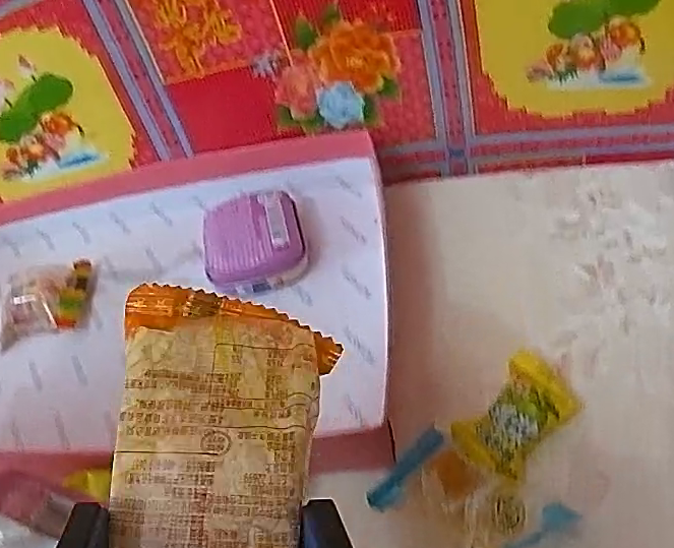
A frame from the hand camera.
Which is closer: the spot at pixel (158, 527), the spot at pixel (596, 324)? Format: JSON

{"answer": "spot at pixel (158, 527)"}

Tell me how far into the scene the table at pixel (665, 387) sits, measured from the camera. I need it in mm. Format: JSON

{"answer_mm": 219}

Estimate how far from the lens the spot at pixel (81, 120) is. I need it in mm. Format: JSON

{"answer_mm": 309}

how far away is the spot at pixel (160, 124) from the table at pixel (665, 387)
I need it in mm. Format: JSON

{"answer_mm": 269}

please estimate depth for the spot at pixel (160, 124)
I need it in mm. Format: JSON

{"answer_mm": 315}

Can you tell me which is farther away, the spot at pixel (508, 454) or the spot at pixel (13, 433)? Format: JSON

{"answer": "spot at pixel (13, 433)"}

